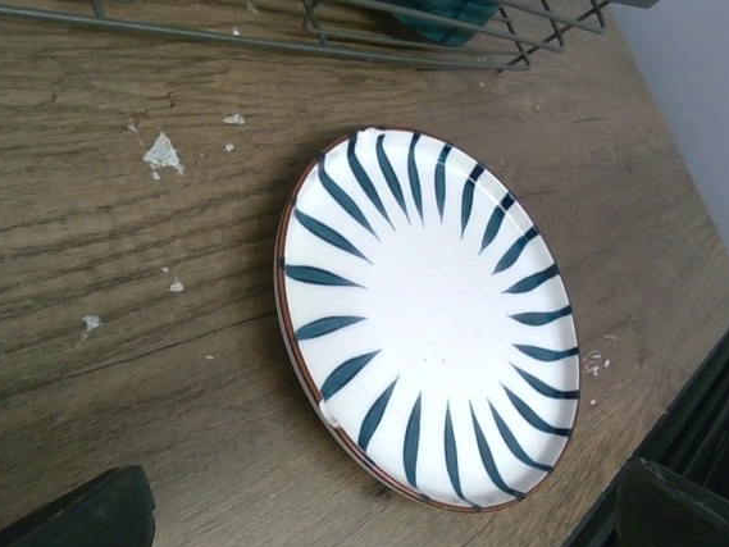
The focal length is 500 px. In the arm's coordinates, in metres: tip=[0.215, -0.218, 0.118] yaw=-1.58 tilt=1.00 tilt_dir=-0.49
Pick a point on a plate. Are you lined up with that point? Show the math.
Plate: at (422, 301)
Going straight down, the gripper lands at: (204, 509)
Error right in the image ≈ 0.096 m
Error up in the image ≈ 0.102 m
Image right, in the arm's axes = (cos(yaw), sin(yaw)) = (cos(-1.58), sin(-1.58)) = (-0.009, -1.000)
Image up, in the arm's axes = (-sin(yaw), cos(yaw)) = (1.000, -0.009)
Move = error right × image right + error up × image up = 0.096 × (-0.009, -1.000) + 0.102 × (1.000, -0.009) = (0.101, -0.097) m
Goal = tip + move = (0.215, -0.218) + (0.101, -0.097) = (0.316, -0.315) m
Distance to move = √(0.101² + (-0.097)²) = 0.140 m
Lined up (within 0.02 m)? 0.140 ≥ 0.02, so no
